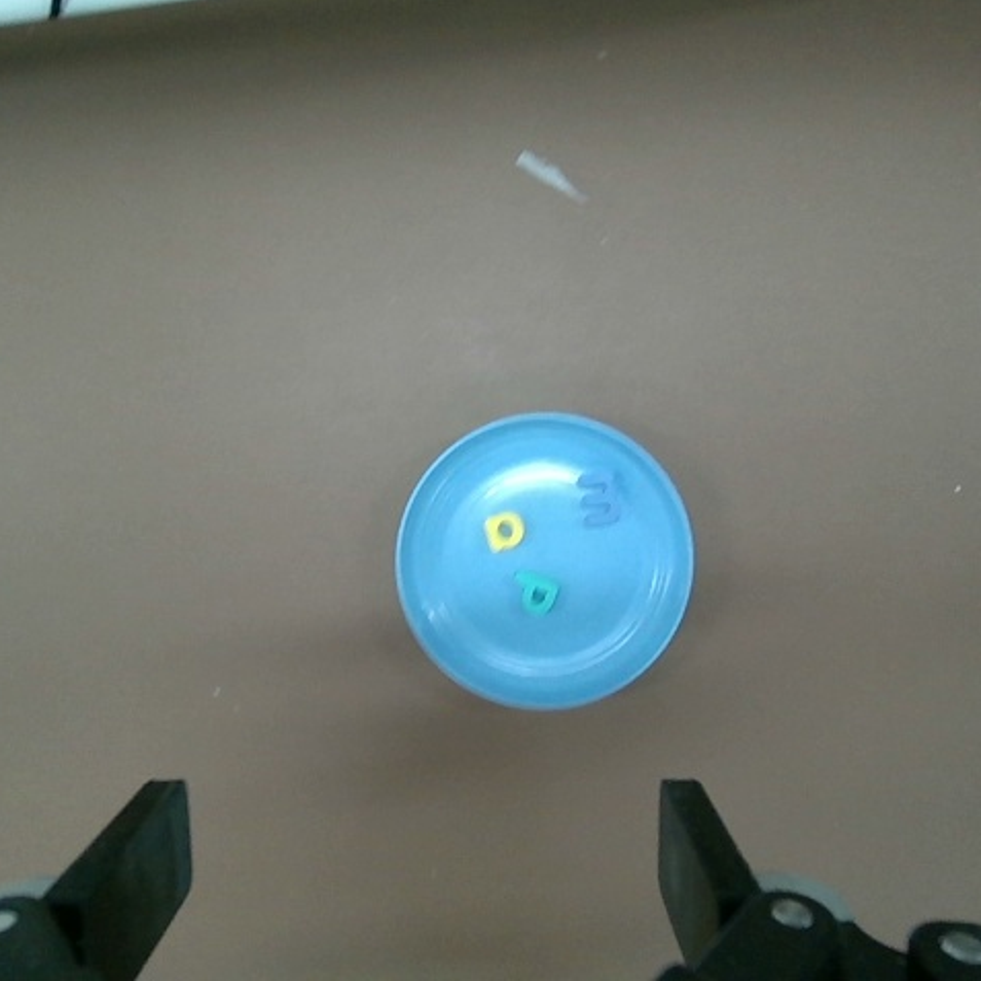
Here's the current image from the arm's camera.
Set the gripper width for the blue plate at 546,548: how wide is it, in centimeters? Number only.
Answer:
19.8
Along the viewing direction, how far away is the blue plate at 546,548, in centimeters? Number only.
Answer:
54.9
